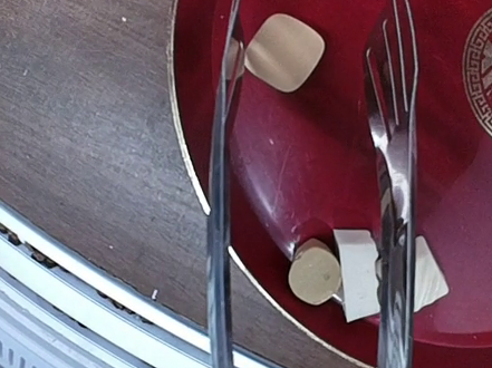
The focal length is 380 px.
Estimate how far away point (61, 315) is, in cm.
19.2
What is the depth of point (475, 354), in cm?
18.2
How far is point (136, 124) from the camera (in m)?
0.155
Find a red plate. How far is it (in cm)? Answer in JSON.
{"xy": [309, 164], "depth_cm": 15.7}
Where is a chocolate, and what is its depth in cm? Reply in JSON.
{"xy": [315, 273], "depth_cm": 15.6}
